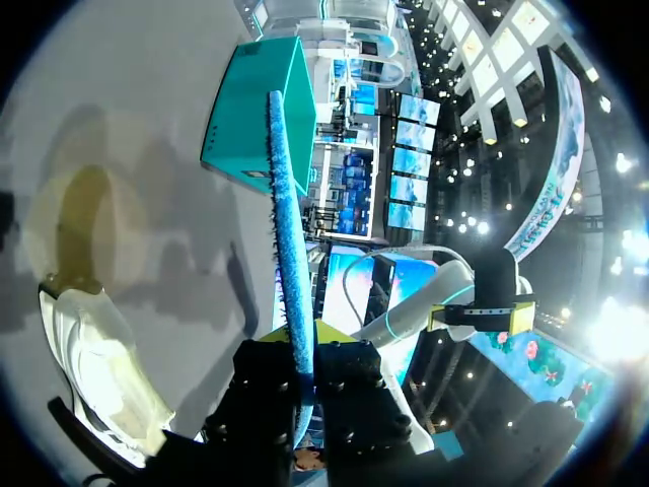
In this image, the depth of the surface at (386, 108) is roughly 598.4 centimeters.
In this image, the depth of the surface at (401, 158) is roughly 630.5 centimeters.
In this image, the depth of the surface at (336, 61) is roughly 424.1 centimeters.
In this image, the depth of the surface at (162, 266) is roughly 26.2 centimeters.
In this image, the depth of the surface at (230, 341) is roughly 51.4 centimeters.
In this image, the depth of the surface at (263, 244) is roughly 72.6 centimeters.
